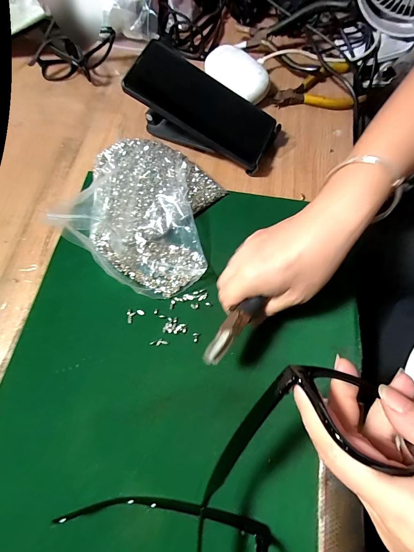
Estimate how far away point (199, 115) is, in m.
0.316
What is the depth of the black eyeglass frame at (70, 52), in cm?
40.3
